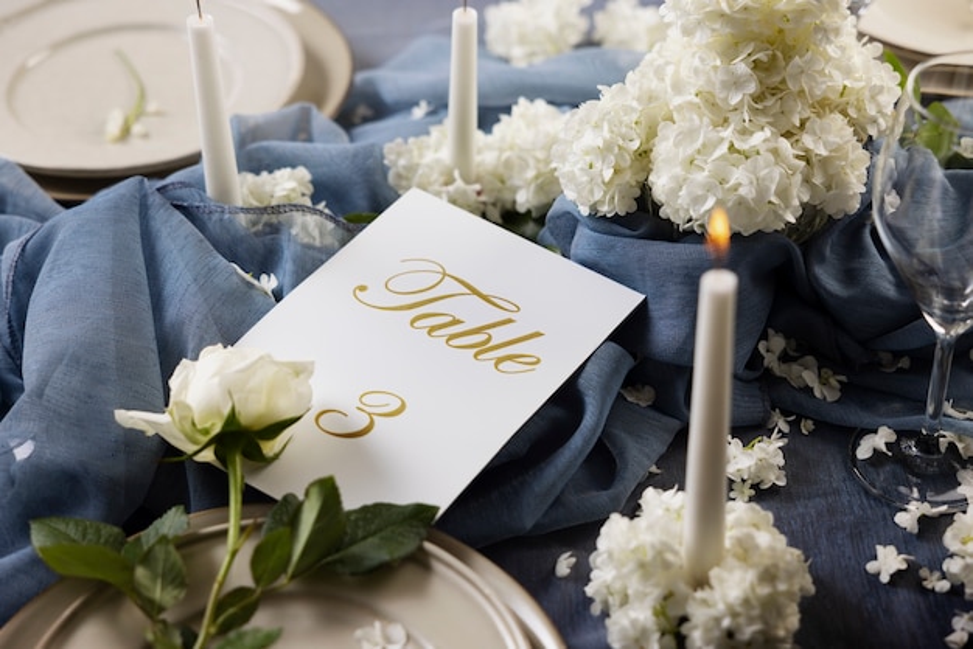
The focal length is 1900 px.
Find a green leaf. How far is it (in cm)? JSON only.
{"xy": [381, 536], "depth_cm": 85.8}
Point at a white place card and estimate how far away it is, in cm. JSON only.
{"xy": [428, 351], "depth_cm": 97.4}
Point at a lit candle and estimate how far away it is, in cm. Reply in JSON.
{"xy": [711, 413], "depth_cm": 77.9}
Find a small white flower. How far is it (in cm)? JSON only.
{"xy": [227, 401], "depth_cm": 87.4}
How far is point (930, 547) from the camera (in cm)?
92.5
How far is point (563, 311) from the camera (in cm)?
99.7
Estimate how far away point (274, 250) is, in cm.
105.5
